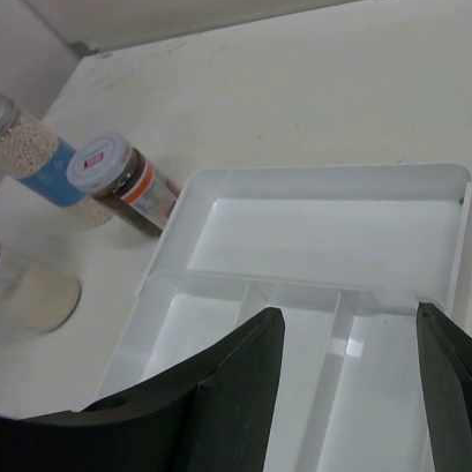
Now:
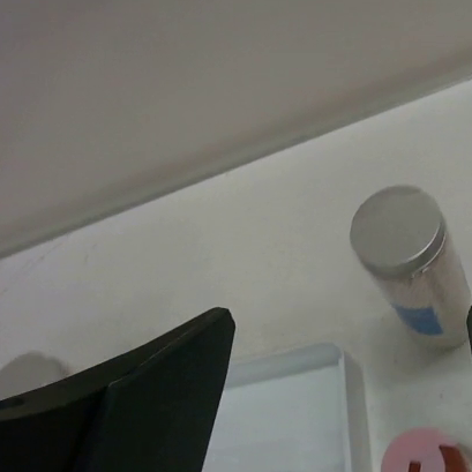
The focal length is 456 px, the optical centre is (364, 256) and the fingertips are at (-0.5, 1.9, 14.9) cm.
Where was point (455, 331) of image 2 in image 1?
out of view
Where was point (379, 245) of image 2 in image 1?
out of view
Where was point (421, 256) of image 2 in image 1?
out of view
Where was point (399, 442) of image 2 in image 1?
out of view
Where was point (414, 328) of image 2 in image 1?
out of view
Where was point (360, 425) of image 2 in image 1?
[469, 257]
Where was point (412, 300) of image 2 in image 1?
out of view
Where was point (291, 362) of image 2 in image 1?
[407, 187]
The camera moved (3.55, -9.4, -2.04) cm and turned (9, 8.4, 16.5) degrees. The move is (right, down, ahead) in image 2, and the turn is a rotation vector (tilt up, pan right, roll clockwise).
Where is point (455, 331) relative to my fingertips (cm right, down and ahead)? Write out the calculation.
Match in image 1: out of view, so can't triangulate
Estimated depth ≈ 35.4 cm
Right of the camera = (x - centre x) · depth / focal length = (455 - 364) · 35.4 / 456 = 7.1 cm
Down from the camera = (y - centre y) · depth / focal length = (331 - 256) · 35.4 / 456 = 5.8 cm
Offset = (right, down, depth) - fingertips = (7.1, 5.8, 35.4) - (-0.5, 1.9, 14.9) = (7.6, 3.9, 20.5) cm
Between the fingers? no
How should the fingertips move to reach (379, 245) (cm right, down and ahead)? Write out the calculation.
Match in image 1: out of view, so can't triangulate
Estimated depth ≈ 27.1 cm
Right of the camera = (x - centre x) · depth / focal length = (379 - 364) · 27.1 / 456 = 0.9 cm
Down from the camera = (y - centre y) · depth / focal length = (245 - 256) · 27.1 / 456 = -0.7 cm
Offset = (right, down, depth) - fingertips = (0.9, -0.7, 27.1) - (-0.5, 1.9, 14.9) = (1.4, -2.6, 12.2) cm
Between the fingers? no
